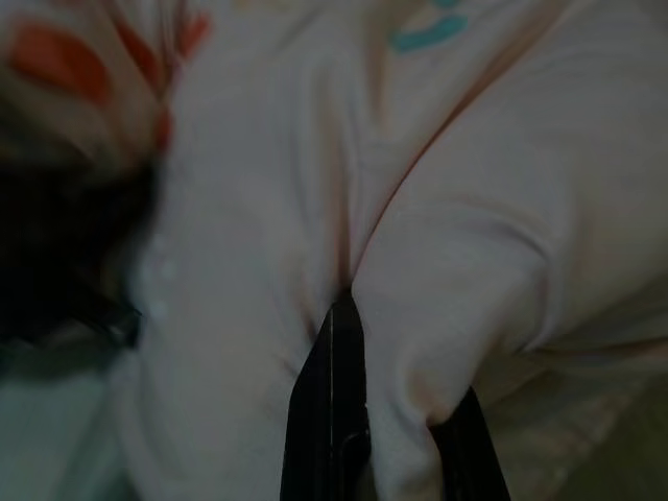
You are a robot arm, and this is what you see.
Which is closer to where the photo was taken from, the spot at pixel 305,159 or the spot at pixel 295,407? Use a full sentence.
In the depth comparison of the spot at pixel 305,159 and the spot at pixel 295,407, the closer one is the spot at pixel 295,407.
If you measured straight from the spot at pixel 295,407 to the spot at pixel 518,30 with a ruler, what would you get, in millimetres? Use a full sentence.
Taking depth into account, the spot at pixel 295,407 and the spot at pixel 518,30 are 109 millimeters apart.
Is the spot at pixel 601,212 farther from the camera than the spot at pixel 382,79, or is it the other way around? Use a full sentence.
From the camera's viewpoint, the farther of the spot at pixel 601,212 and the spot at pixel 382,79 is the spot at pixel 382,79.
